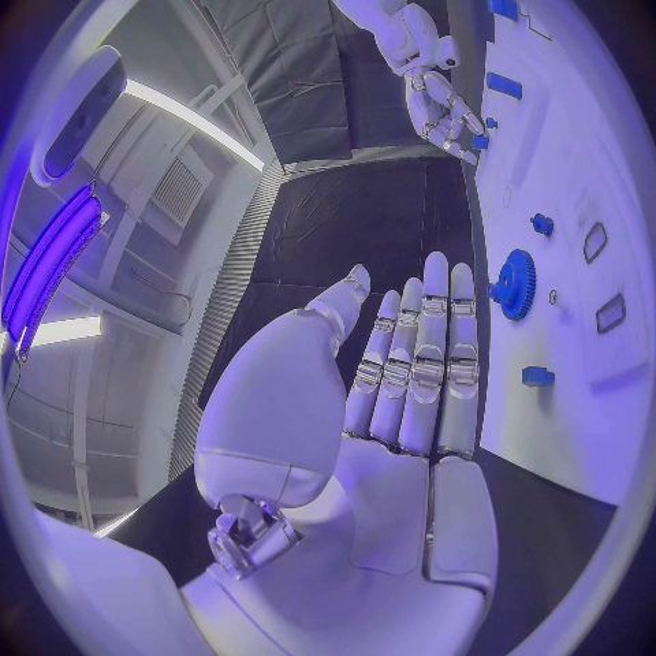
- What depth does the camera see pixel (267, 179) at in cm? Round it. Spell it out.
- one hundred fifty centimetres
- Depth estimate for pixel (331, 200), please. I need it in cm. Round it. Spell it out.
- one hundred two centimetres
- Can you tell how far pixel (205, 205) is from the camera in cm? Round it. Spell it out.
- one hundred sixty-nine centimetres
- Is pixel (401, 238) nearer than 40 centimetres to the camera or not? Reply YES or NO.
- NO
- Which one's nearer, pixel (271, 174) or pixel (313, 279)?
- pixel (313, 279)
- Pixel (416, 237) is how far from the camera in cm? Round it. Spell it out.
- seventy-four centimetres
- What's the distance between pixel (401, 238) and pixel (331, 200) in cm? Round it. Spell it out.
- fifty centimetres
